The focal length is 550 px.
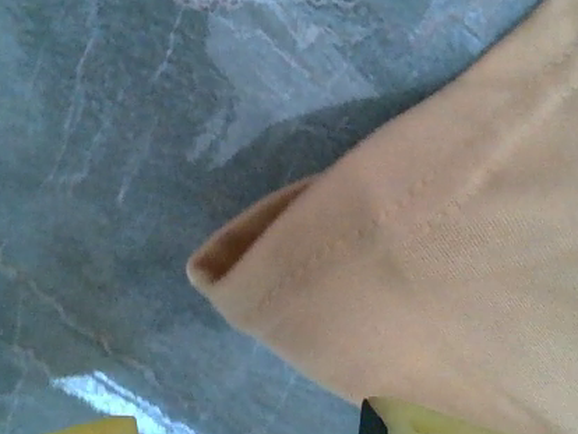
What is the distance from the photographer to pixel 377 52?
0.104m

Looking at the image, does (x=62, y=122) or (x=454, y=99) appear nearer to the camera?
(x=62, y=122)

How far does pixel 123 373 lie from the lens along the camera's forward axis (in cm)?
10.7

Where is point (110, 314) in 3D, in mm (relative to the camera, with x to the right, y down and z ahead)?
(-34, 19, 103)

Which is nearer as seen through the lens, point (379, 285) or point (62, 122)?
point (62, 122)

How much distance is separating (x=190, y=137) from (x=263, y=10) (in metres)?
0.025

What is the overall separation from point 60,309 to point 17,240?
0.015 m

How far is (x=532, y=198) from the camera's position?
12.2cm

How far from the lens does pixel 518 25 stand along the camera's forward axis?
0.110 metres

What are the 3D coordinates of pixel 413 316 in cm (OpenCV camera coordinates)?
(2.8, 2.2, 12.6)

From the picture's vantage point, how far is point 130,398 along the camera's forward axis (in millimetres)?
109

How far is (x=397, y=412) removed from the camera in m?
0.086

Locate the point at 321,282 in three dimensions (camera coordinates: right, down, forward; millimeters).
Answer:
(7, 14, 119)

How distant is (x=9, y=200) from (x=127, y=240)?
2.2 centimetres

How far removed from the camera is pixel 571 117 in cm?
12.1

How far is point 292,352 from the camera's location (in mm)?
116

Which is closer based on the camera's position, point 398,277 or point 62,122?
point 62,122

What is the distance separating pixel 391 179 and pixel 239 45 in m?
0.041

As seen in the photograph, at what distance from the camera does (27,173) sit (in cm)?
9.1

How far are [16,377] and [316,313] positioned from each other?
0.203ft
